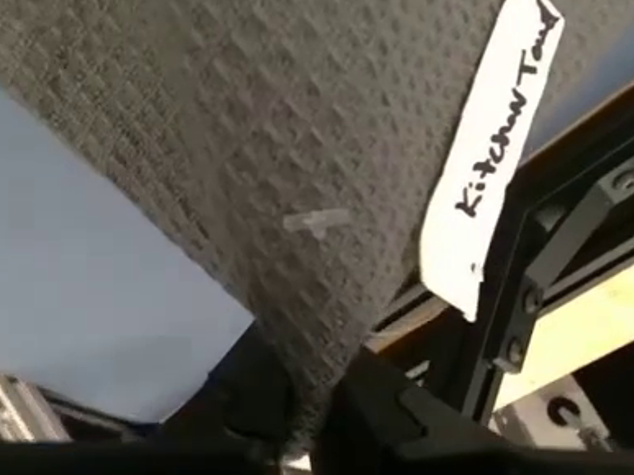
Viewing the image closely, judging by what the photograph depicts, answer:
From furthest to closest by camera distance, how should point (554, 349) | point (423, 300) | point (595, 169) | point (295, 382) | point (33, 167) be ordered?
point (554, 349), point (423, 300), point (595, 169), point (33, 167), point (295, 382)

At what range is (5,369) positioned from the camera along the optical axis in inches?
10.01

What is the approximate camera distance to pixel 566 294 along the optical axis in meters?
0.262

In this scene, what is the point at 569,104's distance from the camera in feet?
0.684

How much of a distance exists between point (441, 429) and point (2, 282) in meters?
0.209

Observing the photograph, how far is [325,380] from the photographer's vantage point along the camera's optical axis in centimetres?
8.1

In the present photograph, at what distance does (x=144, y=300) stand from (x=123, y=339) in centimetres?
3.3

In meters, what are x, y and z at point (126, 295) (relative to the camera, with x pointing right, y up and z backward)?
(-0.087, -0.027, -0.236)

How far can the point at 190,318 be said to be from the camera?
0.257m

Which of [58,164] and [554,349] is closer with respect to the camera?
[58,164]

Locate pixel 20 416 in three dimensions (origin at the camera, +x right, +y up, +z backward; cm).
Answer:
(-15.6, -9.5, -26.2)

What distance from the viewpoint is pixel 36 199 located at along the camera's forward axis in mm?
187

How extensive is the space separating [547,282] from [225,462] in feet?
0.701

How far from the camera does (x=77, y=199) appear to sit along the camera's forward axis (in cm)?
19.2

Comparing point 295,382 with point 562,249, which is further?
point 562,249

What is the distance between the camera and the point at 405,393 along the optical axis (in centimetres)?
7.2

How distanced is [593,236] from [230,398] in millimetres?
224
